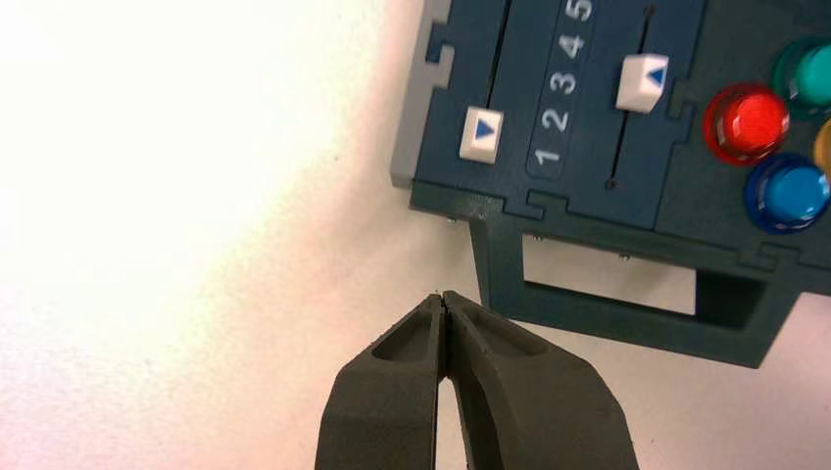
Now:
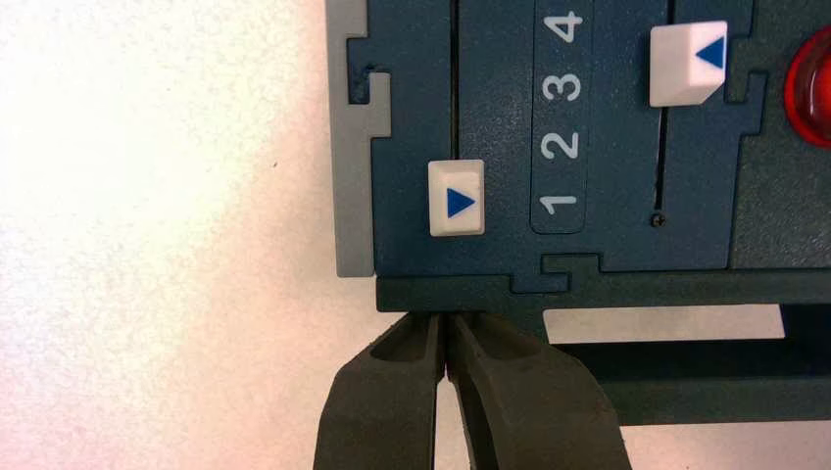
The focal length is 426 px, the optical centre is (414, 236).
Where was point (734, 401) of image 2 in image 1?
[664, 329]
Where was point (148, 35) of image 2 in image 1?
[254, 56]
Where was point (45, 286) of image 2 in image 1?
[146, 237]
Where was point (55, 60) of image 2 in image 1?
[184, 68]
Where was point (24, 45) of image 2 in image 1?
[164, 56]
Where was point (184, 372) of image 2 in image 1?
[244, 317]
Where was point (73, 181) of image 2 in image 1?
[181, 157]
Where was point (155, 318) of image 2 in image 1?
[227, 270]
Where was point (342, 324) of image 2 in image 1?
[374, 288]
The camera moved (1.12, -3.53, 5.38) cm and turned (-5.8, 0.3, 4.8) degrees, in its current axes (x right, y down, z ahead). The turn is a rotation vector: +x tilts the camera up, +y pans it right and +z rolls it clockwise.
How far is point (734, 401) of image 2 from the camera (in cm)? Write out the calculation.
Same point in image 1: (664, 329)
Lens distortion: small
Without the rotation = (664, 329) rotated by (5.8, -0.3, -4.8) degrees = (662, 264)
Shift in y = 264 - 401 = -137 px
Pixels from centre = 264 - 236 = 28 px
Depth = (focal length * move down - pixels from centre * move ahead) / shift = (426 * (-3.53) - 28 * 5.38) / (-137) = (-1503.78 - 150.64) / (-137) = -1654.42 / (-137) = 12.1 cm
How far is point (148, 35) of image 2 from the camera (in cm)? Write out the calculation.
Same point in image 1: (254, 56)
Lens distortion: small
Without the rotation = (254, 56) rotated by (5.8, -0.3, -4.8) degrees = (227, 18)
Shift in x = 227 - 148 = 79 px
Pixels from centre = 227 - 414 = -187 px
Depth = (focal length * move right - pixels from centre * move ahead) / shift = (426 * 1.12 - (-187) * 5.38) / 79 = (477.12 - (-1006.06)) / 79 = 1483.18 / 79 = 18.8 cm
